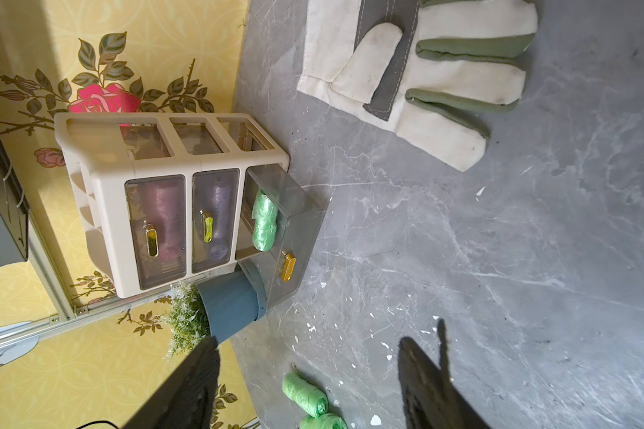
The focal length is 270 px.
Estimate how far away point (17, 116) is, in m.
0.446
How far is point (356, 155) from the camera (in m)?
0.325
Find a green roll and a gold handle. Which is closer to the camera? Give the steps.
Green roll: pixel (302, 392), depth ≈ 47.7 cm
Gold handle: pixel (288, 264), depth ≈ 38.8 cm
Comparison: 38.8 < 47.7
Closer to the camera: gold handle
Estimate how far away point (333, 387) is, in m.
0.441
